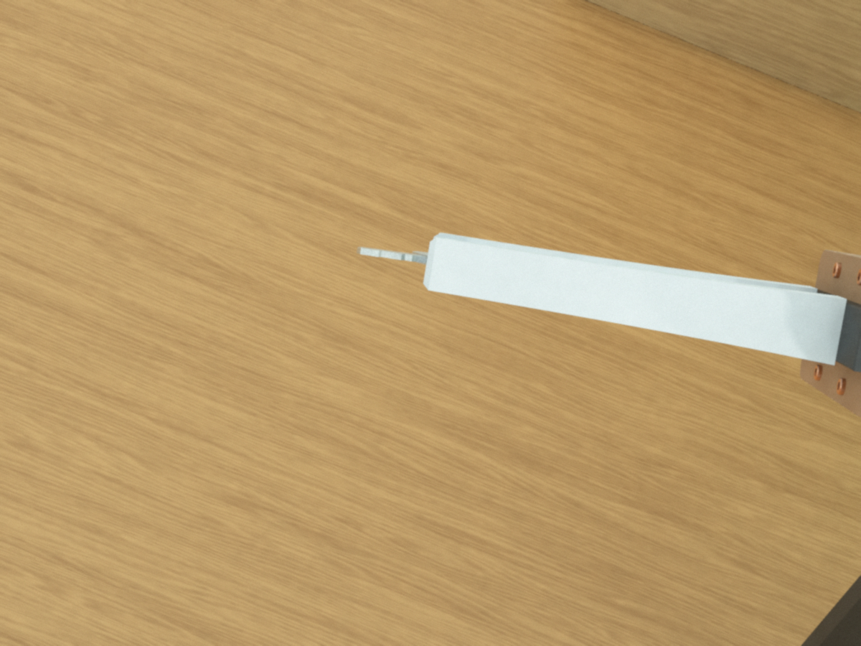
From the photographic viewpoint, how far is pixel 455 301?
2.030m

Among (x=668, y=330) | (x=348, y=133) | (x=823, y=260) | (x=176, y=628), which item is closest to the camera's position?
(x=668, y=330)

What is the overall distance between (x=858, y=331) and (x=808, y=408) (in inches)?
65.37

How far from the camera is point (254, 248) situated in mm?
1998

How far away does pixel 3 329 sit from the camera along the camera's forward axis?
71.77 inches

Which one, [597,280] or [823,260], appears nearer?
[597,280]

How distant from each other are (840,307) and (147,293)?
1499mm

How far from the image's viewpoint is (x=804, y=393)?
2.088m

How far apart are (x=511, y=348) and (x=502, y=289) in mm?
1526

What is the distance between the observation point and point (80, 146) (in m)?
2.030

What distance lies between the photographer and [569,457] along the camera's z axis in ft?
6.297

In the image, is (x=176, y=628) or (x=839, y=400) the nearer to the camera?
(x=839, y=400)

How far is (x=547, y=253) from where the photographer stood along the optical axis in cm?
51.7

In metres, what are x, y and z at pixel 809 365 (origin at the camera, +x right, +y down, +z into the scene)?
(0.121, 0.014, 0.537)

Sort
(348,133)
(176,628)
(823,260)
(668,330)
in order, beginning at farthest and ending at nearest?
(348,133), (176,628), (823,260), (668,330)

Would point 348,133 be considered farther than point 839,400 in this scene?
Yes

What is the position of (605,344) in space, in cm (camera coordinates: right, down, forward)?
(21.3, 2.6, 205.1)

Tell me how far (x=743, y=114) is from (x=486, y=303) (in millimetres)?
605

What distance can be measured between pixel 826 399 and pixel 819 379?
161.8 cm

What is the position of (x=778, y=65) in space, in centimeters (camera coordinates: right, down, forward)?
(51.1, -37.7, 248.0)

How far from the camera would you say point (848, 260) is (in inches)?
19.95

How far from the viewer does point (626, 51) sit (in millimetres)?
2446

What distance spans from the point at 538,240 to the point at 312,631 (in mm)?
664
